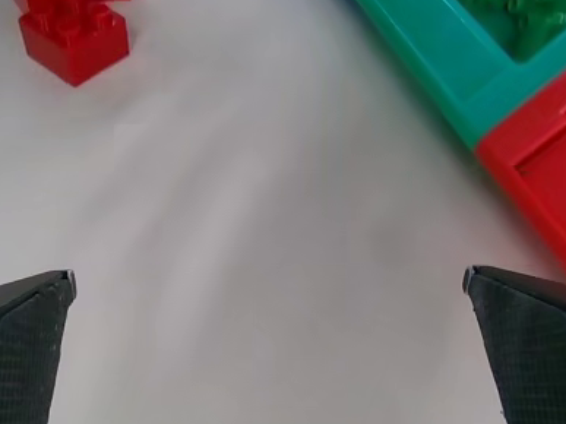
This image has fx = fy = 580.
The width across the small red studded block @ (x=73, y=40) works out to 43mm.
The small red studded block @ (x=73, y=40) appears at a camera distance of 225mm.
